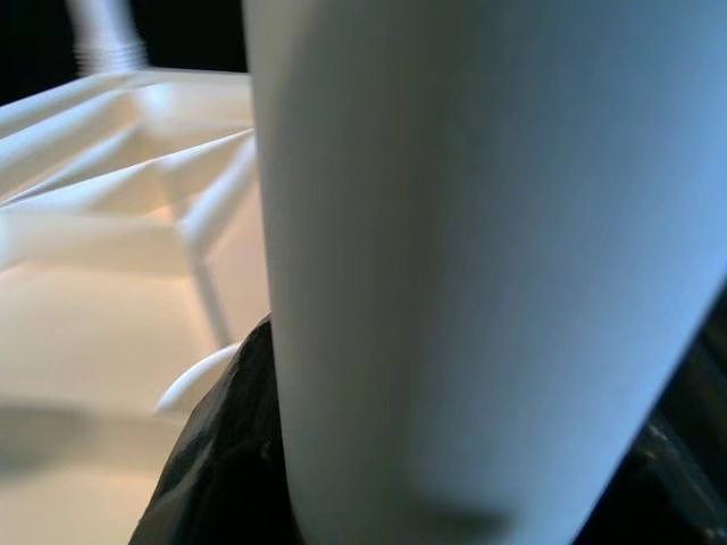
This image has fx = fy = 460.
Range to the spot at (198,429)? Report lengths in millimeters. Close to 63 millimeters.
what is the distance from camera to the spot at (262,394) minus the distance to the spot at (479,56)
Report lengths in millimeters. 22 millimeters more distance.
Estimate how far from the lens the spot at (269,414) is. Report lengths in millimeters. Estimated at 63 millimeters.
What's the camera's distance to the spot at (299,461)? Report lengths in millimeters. 61 millimeters from the camera.
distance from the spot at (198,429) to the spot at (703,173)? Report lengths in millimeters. Close to 69 millimeters.
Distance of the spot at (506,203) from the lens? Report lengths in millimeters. Close to 47 millimeters.
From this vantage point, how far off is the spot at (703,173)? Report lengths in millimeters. Approximately 49 millimeters.
